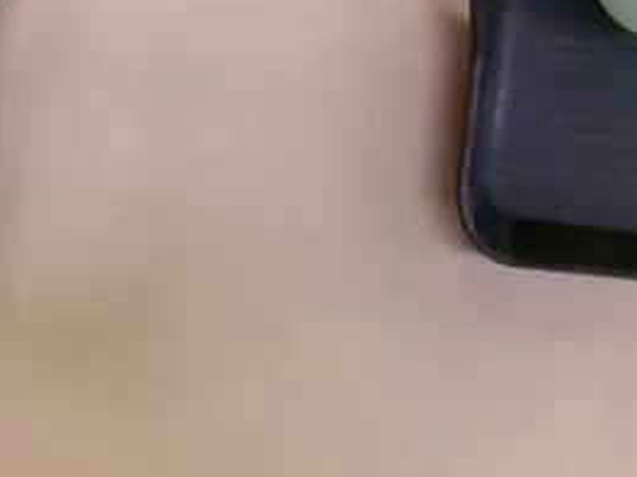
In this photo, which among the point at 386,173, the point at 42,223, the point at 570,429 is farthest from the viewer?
the point at 570,429

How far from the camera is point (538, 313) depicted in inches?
16.27

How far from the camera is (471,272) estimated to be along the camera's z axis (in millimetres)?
400

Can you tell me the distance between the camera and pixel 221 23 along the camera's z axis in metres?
0.352

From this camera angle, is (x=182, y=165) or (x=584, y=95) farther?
(x=584, y=95)

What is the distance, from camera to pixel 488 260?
1.316 ft

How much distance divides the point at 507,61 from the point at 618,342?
0.504ft

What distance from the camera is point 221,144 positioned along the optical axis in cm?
36.0

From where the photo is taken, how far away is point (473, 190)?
0.376 metres

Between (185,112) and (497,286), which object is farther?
(497,286)

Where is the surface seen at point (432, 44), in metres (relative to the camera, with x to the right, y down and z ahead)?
(0.050, -0.084, 0.376)

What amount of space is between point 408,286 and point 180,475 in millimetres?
133

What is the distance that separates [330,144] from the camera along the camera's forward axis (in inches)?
14.66

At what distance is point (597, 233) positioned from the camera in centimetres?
40.8

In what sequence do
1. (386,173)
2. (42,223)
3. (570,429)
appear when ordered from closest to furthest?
(42,223) < (386,173) < (570,429)

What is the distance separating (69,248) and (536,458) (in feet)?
0.826

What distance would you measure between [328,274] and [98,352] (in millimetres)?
105

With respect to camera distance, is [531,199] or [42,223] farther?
[531,199]

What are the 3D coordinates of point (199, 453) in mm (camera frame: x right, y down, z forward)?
(-52, 96, 382)

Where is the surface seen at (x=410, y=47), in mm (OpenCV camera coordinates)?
(41, -83, 374)

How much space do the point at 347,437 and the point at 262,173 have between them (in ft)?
0.421

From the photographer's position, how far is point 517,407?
0.420 m

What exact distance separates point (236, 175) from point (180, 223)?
31mm
